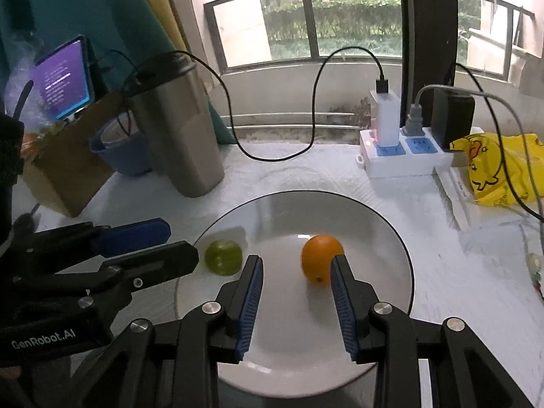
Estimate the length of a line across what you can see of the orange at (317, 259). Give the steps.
True size ≈ 3.7 cm
Edge pixels: (308, 280), (330, 235)
Apparent size = √((330 − 308)² + (280 − 235)²) = 50 px
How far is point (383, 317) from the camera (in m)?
0.07
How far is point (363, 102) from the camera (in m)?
1.46
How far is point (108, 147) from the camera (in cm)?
27.7
